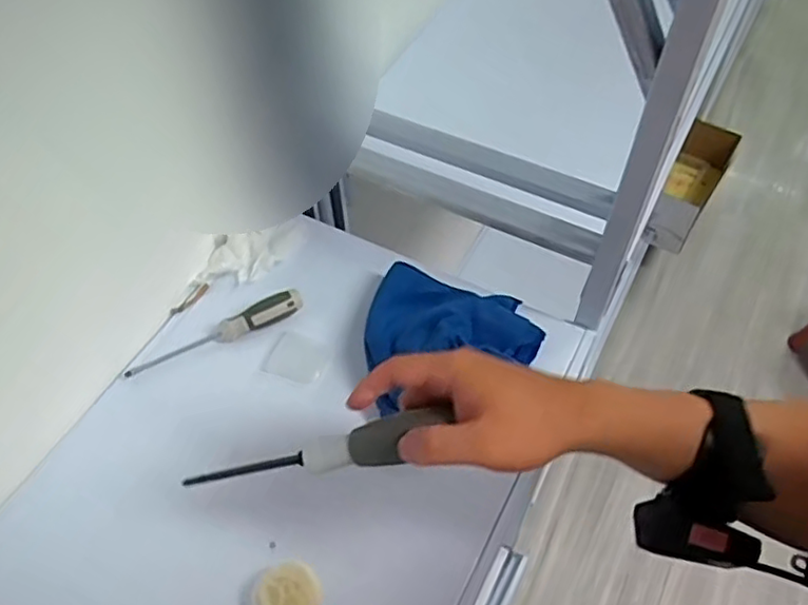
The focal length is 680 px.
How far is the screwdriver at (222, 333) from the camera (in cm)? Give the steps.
Edge pixels: (126, 378), (298, 291)
Real span across the view ≈ 19.9 cm
Apparent span = √((298 − 126)² + (378 − 291)²) = 193 px
Depth = focal length × real span ÷ apparent span = 680 × 19.9 ÷ 193 = 70.1 cm
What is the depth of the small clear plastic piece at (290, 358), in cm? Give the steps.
Edge pixels: (271, 349), (324, 369)
Real span across the view ≈ 5.8 cm
Apparent span = √((324 − 271)² + (369 − 349)²) = 57 px
Depth = focal length × real span ÷ apparent span = 680 × 5.8 ÷ 57 = 69.2 cm
